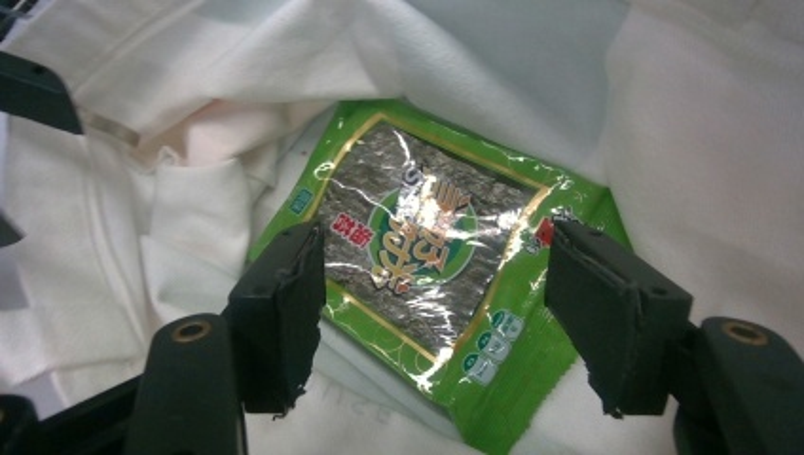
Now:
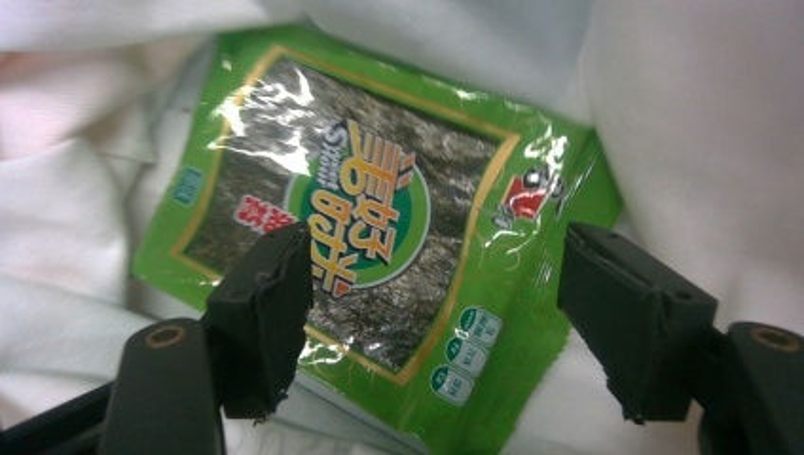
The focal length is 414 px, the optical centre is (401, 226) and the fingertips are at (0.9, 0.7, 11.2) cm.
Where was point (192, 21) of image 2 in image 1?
[328, 91]
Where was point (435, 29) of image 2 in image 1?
[493, 108]
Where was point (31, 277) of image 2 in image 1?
[185, 249]
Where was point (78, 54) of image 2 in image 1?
[252, 105]
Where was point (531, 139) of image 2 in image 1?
[559, 191]
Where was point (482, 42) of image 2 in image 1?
[528, 120]
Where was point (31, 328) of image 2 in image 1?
[183, 280]
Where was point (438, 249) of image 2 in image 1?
[479, 266]
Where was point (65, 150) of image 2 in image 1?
[229, 165]
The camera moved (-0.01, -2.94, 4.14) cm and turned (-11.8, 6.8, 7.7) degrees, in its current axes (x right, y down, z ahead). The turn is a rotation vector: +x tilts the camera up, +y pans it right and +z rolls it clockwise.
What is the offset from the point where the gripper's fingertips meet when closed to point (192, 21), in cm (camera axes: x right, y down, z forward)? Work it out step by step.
Match in image 1: (328, 91)
Lens distortion: small
Without the rotation = (328, 91) rotated by (11.8, -6.8, -7.7) degrees = (240, -2)
Parallax in x = 240 - 192 = 48 px
Pixels from centre = 240 - 401 = -161 px
Depth = (focal length × move right - pixels from centre × move ahead) / parallax = (414 × (-0.01) - (-161) × 4.14) / 48 = (-4.14 - (-666.54)) / 48 = 662.4 / 48 = 13.8 cm
Right of the camera = (x - centre x) × depth / focal length = (192 - 401) × 13.8 / 414 = -7.0 cm
Down from the camera = (y - centre y) × depth / focal length = (21 - 226) × 13.8 / 414 = -6.8 cm
Offset = (right, down, depth) - fingertips = (-7.0, -6.8, 13.8) - (0.9, 0.7, 11.2) = (-7.9, -7.5, 2.6) cm
If I closed now, would that point be between the fingertips? no
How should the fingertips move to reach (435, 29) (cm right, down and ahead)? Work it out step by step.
Match in image 1: (493, 108)
Lens distortion: small
Without the rotation = (493, 108) rotated by (11.8, -6.8, -7.7) degrees = (425, 3)
Parallax in y = 3 - 29 = -26 px
Pixels from centre = 3 - 226 = -223 px
Depth = (focal length × move down - pixels from centre × move ahead) / parallax = (414 × (-2.94) - (-223) × 4.14) / (-26) = (-1217.16 - (-923.22)) / (-26) = -293.94 / (-26) = 11.3 cm
Right of the camera = (x - centre x) × depth / focal length = (435 - 401) × 11.3 / 414 = 0.9 cm
Down from the camera = (y - centre y) × depth / focal length = (29 - 226) × 11.3 / 414 = -5.4 cm
Offset = (right, down, depth) - fingertips = (0.9, -5.4, 11.3) - (0.9, 0.7, 11.2) = (0.0, -6.1, 0.1) cm
If I closed now, would that point be between the fingertips? no
